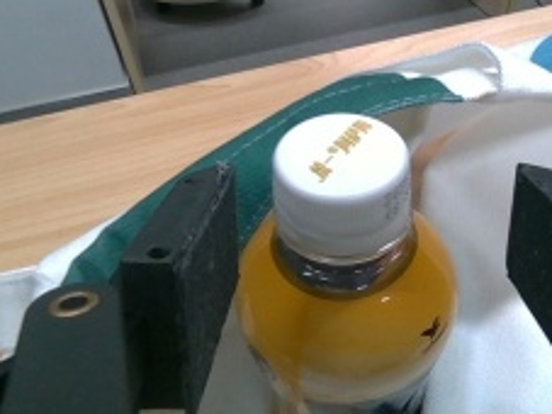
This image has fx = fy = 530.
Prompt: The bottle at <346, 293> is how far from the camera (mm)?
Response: 120 millimeters

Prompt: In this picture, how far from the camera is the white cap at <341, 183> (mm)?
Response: 107 millimeters

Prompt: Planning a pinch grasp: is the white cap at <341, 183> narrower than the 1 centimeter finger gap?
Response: no

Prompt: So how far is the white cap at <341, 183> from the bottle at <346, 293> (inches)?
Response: 1.1 inches

